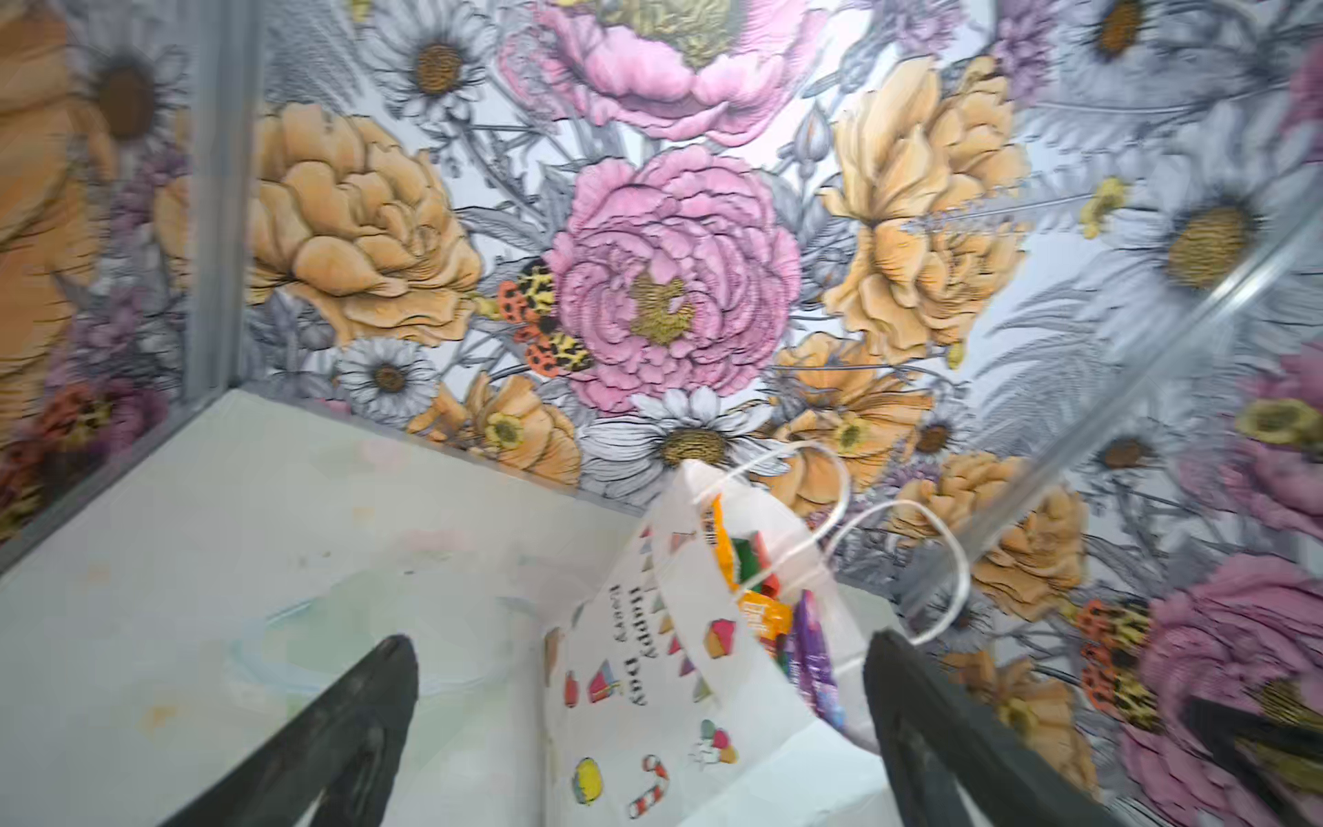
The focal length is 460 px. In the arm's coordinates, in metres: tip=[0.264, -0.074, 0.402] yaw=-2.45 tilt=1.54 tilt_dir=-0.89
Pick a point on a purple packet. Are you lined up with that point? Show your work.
Purple packet: at (810, 647)
Where the gripper would land if lowered vertically: below the image
Error right in the image ~ 0.215 m
Error up in the image ~ 0.159 m
Image right, in the arm's axes = (cos(yaw), sin(yaw)) = (cos(-2.45), sin(-2.45)) = (-0.770, -0.638)
Image up, in the arm's axes = (-sin(yaw), cos(yaw)) = (0.638, -0.770)
Move = error right * image right + error up * image up = 0.215 * (-0.770, -0.638) + 0.159 * (0.638, -0.770) = (-0.064, -0.260) m
Target = tip + move = (0.264, -0.074) + (-0.064, -0.260) = (0.200, -0.334) m
Distance to move = sqrt((-0.064)**2 + (-0.260)**2) = 0.268 m
Lined up (within 0.02 m)? 0.268 >= 0.02, so no
